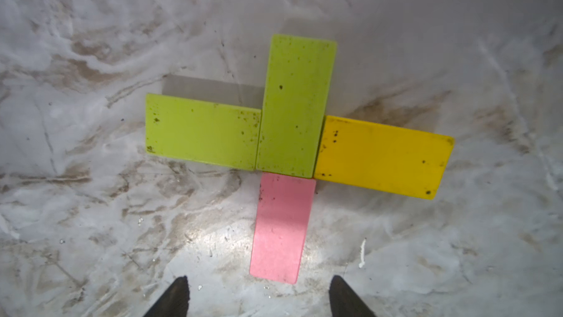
gripper nearer the upright lime green brick @ <297, 107> vs the pink brick @ <281, 227> ... The pink brick.
distance from camera to the yellow brick @ <383, 157> ... 4 inches.
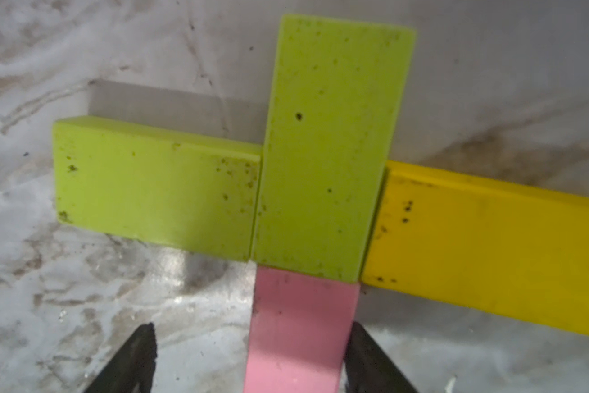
gripper nearer the pink brick @ <296, 349> vs the side green brick @ <156, 189> ... The pink brick.
distance from camera to the yellow brick @ <503, 245> ... 3 inches.
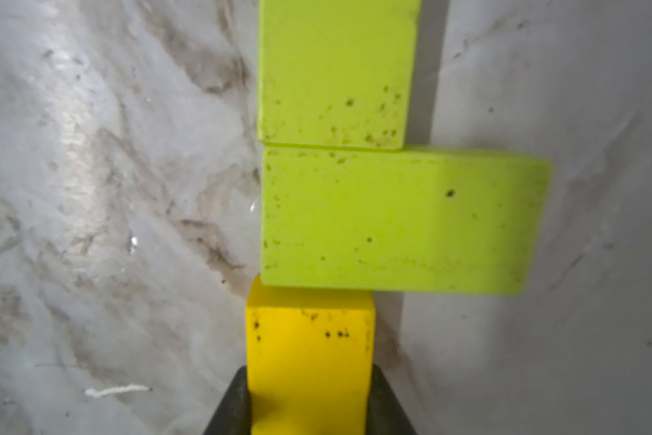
gripper nearer the crosswise lime green brick @ <399, 220> vs the yellow brick @ <310, 342> ... The yellow brick.
